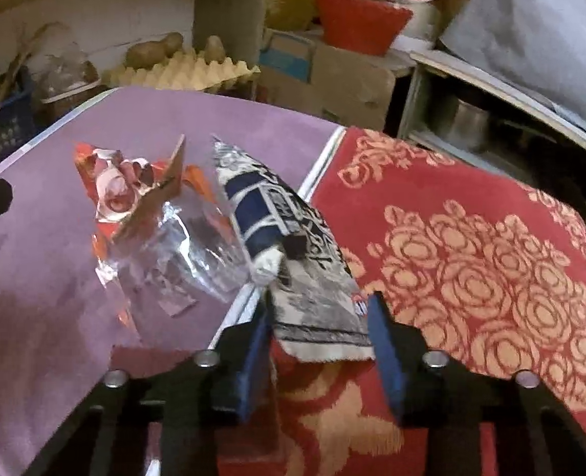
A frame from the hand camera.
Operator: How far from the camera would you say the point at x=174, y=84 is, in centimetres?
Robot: 54.8cm
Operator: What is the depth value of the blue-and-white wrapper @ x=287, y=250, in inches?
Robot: 4.9in
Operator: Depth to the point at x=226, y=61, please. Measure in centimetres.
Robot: 66.0cm
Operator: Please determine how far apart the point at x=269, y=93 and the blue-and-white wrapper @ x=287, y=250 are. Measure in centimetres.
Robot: 67.2cm
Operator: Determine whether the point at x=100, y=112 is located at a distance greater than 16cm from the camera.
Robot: yes
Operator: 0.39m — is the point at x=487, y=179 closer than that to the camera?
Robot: yes
